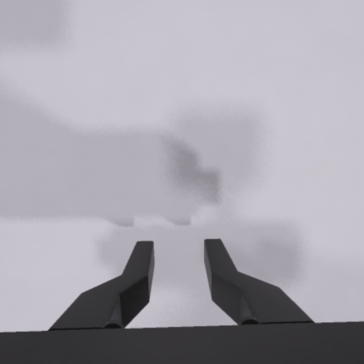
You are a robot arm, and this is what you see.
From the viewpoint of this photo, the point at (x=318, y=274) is seven inches away.
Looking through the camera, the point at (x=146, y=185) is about six inches away.
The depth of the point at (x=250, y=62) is six inches.
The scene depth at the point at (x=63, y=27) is six inches.
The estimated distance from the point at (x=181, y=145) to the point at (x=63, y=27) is four inches.
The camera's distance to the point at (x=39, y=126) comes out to six inches.
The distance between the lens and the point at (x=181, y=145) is six inches.
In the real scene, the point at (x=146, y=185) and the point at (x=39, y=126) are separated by three inches, point to point.
